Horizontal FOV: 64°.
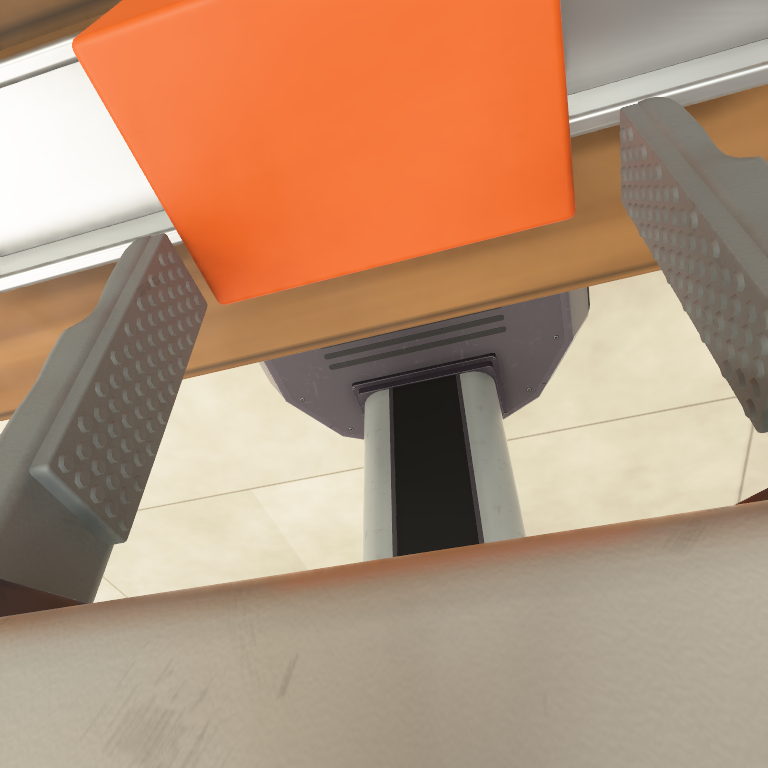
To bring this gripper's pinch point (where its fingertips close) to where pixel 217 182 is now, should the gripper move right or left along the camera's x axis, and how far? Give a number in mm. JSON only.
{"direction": "left", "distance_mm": 37}

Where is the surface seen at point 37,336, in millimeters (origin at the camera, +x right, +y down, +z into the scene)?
(-140, -19, 249)

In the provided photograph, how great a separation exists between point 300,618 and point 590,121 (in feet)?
0.501

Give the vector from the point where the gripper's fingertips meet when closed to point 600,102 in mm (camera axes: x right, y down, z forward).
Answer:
(55, -35, 19)

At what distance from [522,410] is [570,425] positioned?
0.420ft

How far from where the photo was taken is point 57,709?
0.160ft

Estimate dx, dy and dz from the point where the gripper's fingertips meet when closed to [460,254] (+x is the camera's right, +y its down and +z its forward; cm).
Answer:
(2.7, -0.9, 8.4)

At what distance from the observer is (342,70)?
0.119 meters

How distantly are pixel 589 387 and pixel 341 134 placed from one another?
1.285 metres

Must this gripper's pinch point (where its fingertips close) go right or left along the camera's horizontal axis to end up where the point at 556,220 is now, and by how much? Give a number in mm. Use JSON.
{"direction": "right", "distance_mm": 38}

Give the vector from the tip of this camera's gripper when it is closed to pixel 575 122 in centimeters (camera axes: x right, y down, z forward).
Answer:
(4.8, -2.9, 1.8)

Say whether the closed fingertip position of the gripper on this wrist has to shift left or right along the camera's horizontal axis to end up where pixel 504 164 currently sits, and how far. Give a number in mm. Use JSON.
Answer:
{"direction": "right", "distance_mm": 24}

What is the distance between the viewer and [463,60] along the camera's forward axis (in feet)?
0.386

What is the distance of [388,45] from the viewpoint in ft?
0.380

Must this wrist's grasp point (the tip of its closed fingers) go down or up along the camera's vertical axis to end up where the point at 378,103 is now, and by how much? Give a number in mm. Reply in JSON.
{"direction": "up", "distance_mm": 18}

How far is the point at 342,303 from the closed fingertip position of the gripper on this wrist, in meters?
0.100

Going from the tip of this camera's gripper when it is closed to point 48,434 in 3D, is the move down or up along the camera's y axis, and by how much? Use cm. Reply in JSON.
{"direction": "down", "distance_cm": 4.6}

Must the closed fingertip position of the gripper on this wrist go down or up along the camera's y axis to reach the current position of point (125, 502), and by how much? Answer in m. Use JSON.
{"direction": "down", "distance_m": 0.059}

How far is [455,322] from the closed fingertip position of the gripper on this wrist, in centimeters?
75.4

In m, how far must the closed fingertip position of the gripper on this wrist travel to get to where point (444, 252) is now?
0.086
